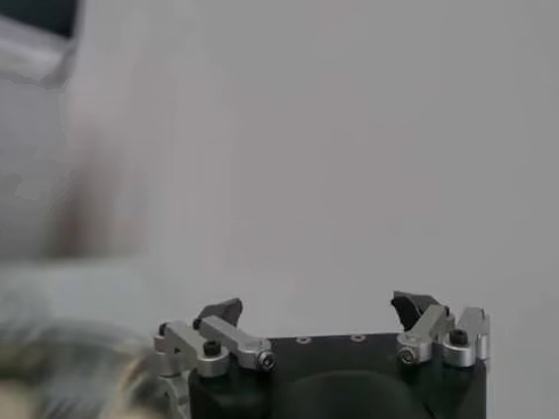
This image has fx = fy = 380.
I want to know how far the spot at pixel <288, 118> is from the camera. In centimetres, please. around 58.4 centimetres
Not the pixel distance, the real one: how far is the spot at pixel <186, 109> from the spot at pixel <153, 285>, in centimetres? around 38.3 centimetres
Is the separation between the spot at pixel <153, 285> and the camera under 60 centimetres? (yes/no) no
